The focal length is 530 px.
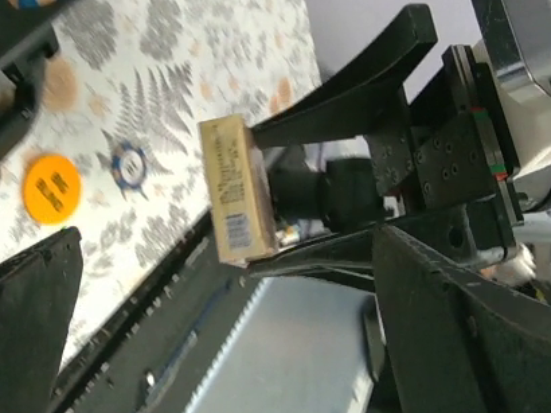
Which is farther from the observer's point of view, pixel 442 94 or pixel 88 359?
pixel 88 359

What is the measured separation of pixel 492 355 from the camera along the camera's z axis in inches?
3.32

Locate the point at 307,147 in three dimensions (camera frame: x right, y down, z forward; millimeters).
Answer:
(44, -86, 757)

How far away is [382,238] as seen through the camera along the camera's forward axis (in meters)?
0.139

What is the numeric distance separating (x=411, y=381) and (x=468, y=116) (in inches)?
5.16

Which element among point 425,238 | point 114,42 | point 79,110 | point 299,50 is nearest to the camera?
point 425,238

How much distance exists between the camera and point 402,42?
0.230 m

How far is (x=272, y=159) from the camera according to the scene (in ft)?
2.170

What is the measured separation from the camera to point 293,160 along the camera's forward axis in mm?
710

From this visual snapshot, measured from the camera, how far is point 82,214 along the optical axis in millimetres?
381

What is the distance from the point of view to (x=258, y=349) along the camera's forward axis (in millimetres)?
636

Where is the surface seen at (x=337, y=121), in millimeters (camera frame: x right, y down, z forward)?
(33, -46, 286)

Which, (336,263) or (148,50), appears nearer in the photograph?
(336,263)

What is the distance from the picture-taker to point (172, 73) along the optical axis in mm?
476

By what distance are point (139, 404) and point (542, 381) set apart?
424 mm

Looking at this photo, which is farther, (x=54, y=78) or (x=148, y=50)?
(x=148, y=50)

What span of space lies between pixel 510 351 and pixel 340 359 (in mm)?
853

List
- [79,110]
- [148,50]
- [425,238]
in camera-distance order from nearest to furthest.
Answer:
[425,238] → [79,110] → [148,50]

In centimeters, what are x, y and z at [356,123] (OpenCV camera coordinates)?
(4.4, -4.6, 29.0)

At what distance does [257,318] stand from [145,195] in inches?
9.72

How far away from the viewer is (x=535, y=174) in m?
0.244

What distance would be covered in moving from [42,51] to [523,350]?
295 mm

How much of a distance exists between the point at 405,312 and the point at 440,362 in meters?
0.020
